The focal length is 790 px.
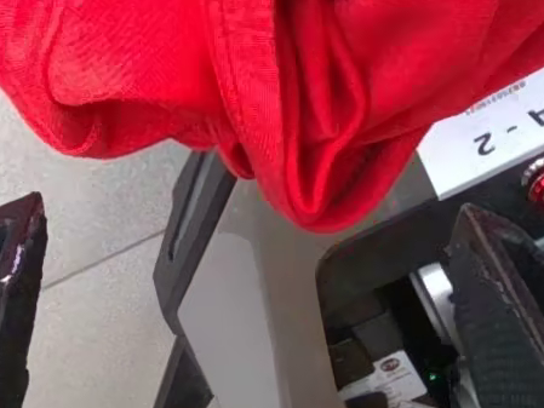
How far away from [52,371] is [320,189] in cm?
70.5

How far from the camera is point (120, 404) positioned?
87.2 centimetres

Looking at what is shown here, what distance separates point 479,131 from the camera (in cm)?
39.8

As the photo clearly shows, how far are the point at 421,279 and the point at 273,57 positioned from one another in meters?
0.35

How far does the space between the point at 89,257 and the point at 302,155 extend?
0.58m

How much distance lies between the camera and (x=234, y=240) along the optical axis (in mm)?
417

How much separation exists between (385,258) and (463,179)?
0.06 m

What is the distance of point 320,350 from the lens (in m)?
0.49

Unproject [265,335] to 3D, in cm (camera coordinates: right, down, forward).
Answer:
(-0.5, 8.0, 47.4)

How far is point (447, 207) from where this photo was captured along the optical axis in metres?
0.43

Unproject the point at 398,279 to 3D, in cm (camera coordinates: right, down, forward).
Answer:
(7.2, 4.4, 47.0)

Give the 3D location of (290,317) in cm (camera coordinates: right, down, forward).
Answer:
(0.9, 6.7, 46.4)

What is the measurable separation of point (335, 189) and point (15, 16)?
0.263 feet

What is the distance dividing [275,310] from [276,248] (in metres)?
0.05

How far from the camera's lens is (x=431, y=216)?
435 mm

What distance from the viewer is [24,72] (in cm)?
16.3

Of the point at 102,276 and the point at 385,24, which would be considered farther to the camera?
the point at 102,276

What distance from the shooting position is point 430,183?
416mm

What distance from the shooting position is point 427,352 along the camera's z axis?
20.87 inches
